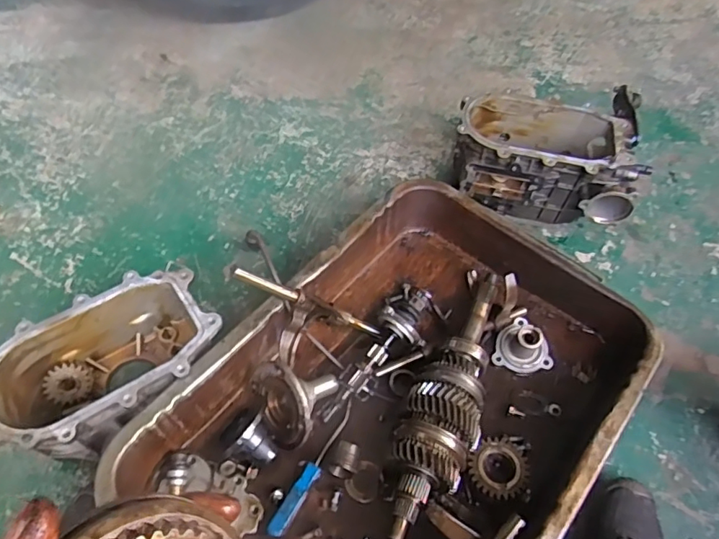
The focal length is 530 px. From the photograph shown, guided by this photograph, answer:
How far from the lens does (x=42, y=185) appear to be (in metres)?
0.920

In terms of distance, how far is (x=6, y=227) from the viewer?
2.844 ft

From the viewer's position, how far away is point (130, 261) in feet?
2.730

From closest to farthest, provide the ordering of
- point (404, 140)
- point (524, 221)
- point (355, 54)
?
1. point (524, 221)
2. point (404, 140)
3. point (355, 54)

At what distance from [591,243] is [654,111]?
1.315 ft

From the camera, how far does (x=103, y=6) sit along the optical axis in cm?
123.5

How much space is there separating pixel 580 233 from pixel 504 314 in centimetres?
25.1

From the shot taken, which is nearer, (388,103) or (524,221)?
(524,221)

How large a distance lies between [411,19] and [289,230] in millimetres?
690

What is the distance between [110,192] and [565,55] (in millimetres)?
975

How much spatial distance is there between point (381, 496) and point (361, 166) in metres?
0.576

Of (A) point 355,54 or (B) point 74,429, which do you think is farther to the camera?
(A) point 355,54

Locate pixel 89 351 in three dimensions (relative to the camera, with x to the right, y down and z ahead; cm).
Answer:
(-36.1, 11.0, 70.6)

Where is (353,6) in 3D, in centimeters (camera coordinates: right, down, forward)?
(-1.5, -62.5, 125.1)

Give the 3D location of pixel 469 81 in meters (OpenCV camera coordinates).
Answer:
(0.233, -0.401, 1.122)

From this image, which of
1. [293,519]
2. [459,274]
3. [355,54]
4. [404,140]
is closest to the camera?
[293,519]

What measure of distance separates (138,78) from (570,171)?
2.814 feet

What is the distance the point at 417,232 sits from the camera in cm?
83.6

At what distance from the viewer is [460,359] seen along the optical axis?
709 millimetres

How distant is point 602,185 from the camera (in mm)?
797

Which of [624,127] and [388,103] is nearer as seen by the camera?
[624,127]

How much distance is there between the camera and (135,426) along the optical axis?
1.973ft

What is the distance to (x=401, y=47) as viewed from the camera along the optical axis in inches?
46.37
